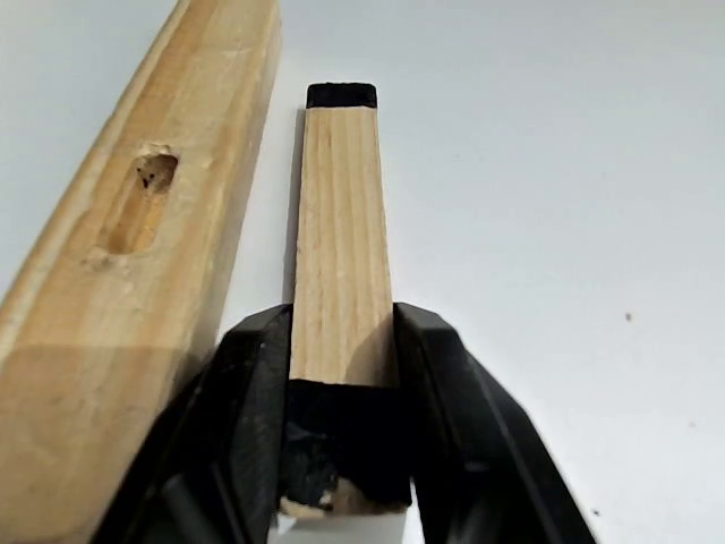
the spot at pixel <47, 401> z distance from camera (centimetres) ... 7
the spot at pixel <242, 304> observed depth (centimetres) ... 11
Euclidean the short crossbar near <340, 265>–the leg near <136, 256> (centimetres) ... 5
